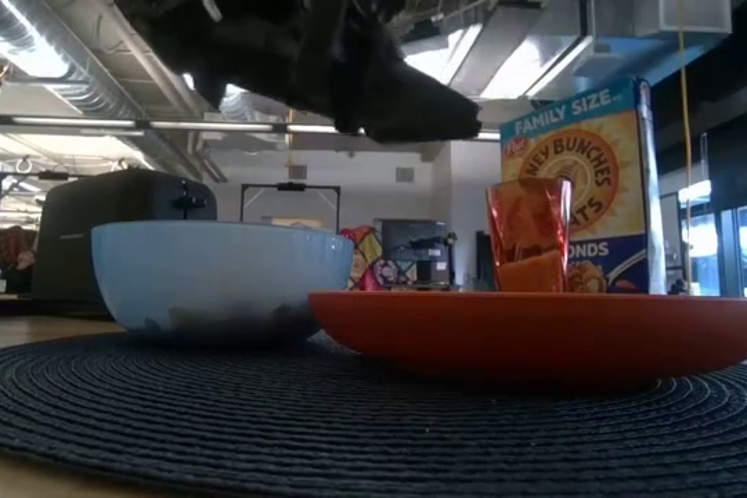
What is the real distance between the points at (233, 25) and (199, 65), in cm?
3.9
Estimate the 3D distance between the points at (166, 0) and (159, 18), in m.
0.015
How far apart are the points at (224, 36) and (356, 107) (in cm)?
13.1
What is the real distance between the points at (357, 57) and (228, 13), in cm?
12.9
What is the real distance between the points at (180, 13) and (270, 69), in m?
0.086
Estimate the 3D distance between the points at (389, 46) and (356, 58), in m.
0.022
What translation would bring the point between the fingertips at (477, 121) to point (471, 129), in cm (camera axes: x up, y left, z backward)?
0.0, -0.2, -2.2
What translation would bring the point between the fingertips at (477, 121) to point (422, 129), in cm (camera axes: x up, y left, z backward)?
0.4, 2.9, -3.7
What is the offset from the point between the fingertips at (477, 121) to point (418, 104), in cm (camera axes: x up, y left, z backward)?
0.4, 4.4, 2.1
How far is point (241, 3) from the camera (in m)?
0.349
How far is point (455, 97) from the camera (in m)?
0.277
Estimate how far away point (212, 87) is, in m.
0.357
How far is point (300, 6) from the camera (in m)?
0.349
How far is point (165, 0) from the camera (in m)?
0.324
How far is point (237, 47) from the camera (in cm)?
32.8
